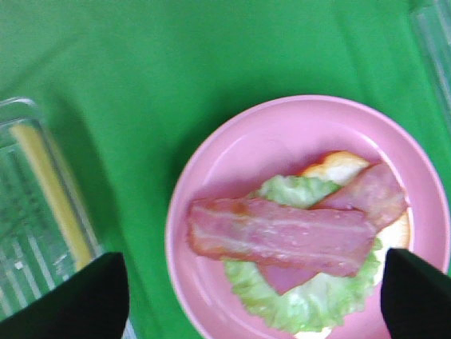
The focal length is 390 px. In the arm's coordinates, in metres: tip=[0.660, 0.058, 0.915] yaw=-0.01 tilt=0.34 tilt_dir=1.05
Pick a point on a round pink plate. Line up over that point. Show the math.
Round pink plate: at (279, 136)
Spot straight below the gripper: (210, 203)
Offset right in the image ≈ 0.053 m
Offset up in the image ≈ 0.050 m
Image right, in the arm's axes = (cos(yaw), sin(yaw)) = (cos(-0.01), sin(-0.01)) = (1.000, -0.010)
Image up, in the arm's axes = (-sin(yaw), cos(yaw)) = (0.010, 1.000)
Move = offset right · image right + offset up · image up = 0.053 · (1.000, -0.010) + 0.050 · (0.010, 1.000) = (0.053, 0.049) m
Target = tip + move = (0.660, 0.058) + (0.053, 0.049) = (0.713, 0.107) m
Distance to move = √(0.053² + 0.049²) = 0.072 m
Lined up already (within 0.02 m)? 0.072 ≥ 0.02, so no
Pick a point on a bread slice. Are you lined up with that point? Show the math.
Bread slice: at (339, 167)
Spot straight below the gripper: (210, 203)
Offset right in the image ≈ 0.095 m
Offset up in the image ≈ 0.027 m
Image right, in the arm's axes = (cos(yaw), sin(yaw)) = (cos(-0.01), sin(-0.01)) = (1.000, -0.010)
Image up, in the arm's axes = (-sin(yaw), cos(yaw)) = (0.010, 1.000)
Move = offset right · image right + offset up · image up = 0.095 · (1.000, -0.010) + 0.027 · (0.010, 1.000) = (0.095, 0.026) m
Target = tip + move = (0.660, 0.058) + (0.095, 0.026) = (0.755, 0.084) m
Distance to move = √(0.095² + 0.026²) = 0.098 m
Lined up (within 0.02 m)? 0.098 ≥ 0.02, so no
